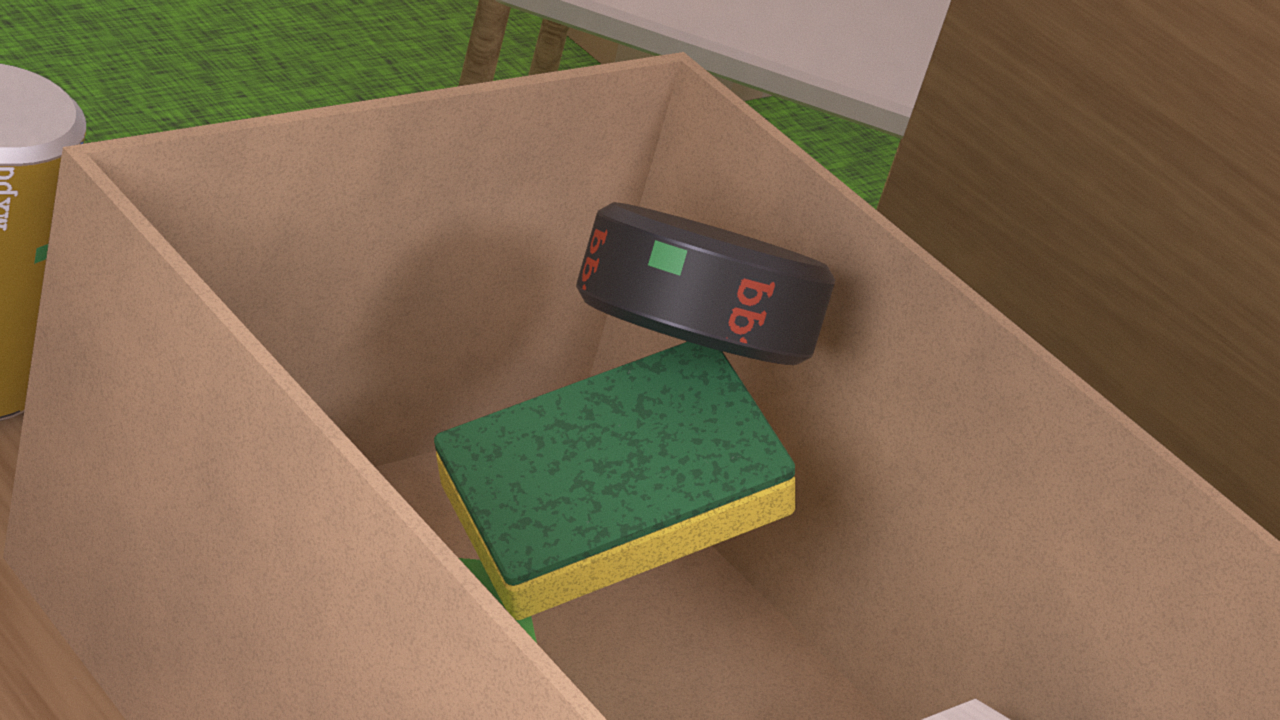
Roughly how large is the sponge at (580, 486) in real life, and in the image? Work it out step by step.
True size ≈ 10.7 cm
Opposite edges: (466, 531), (763, 415)
Size in the image = √((763 − 466)² + (531 − 415)²) = 319 px
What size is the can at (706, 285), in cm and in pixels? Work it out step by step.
True size ≈ 8.3 cm
Opposite edges: (586, 250), (823, 320)
Size in the image = √((823 − 586)² + (320 − 250)²) = 247 px
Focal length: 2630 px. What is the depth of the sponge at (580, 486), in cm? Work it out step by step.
Distance = focal length × true size ÷ size in the image = 2630 × 10.7 ÷ 319 = 88.2 cm
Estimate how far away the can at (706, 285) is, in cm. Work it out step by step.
Distance = focal length × true size ÷ size in the image = 2630 × 8.3 ÷ 247 = 88.4 cm
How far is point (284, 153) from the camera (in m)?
0.883
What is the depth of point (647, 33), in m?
2.189
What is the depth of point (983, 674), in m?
0.921
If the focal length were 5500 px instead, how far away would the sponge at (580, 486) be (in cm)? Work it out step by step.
Distance = focal length × true size ÷ size in the image = 5500 × 10.7 ÷ 319 = 184.5 cm
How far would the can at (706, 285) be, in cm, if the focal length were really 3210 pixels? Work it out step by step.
Distance = focal length × true size ÷ size in the image = 3210 × 8.3 ÷ 247 = 107.9 cm
